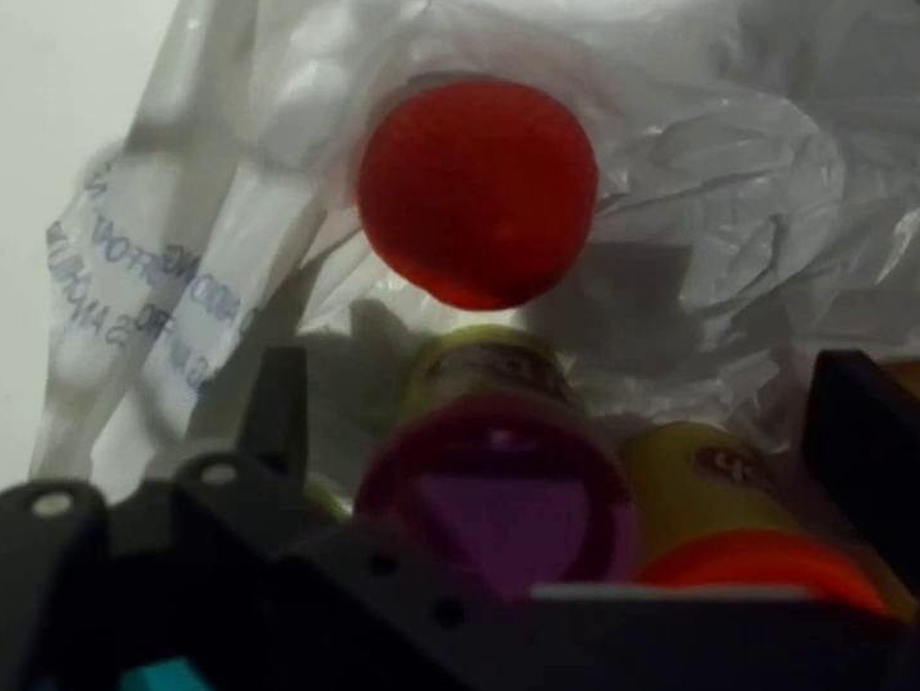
What does the red ball seen at <479, 159> measure across? Measure in cm. Leave out the unit.
4.4
What distance is the red ball seen at <479, 159> from the camera at? Measure in cm. Leave out the unit.
16.4
